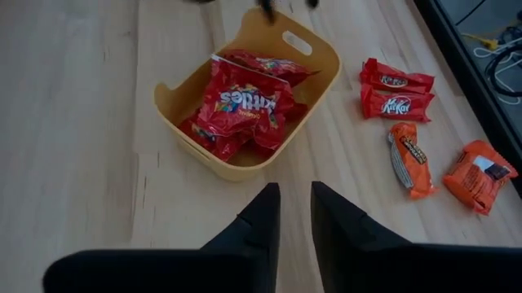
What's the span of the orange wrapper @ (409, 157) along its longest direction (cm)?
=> 7.6 cm
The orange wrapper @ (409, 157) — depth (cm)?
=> 25.6 cm
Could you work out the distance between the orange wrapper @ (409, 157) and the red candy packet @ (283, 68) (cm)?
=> 14.9 cm
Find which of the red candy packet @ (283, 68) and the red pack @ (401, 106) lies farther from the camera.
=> the red pack
